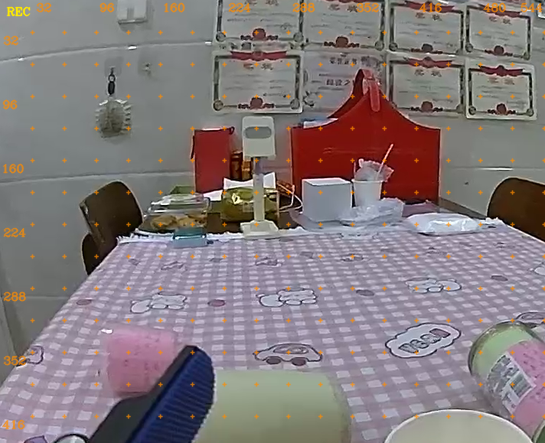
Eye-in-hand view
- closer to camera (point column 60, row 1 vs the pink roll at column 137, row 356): pink roll at column 137, row 356
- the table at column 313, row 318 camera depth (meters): 0.55
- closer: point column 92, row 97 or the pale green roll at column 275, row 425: pale green roll at column 275, row 425
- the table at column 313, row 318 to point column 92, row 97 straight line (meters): 1.13
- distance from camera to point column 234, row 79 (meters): 1.38
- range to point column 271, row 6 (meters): 1.33
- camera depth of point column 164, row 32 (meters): 1.33
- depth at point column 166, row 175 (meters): 1.43
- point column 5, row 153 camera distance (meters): 1.38
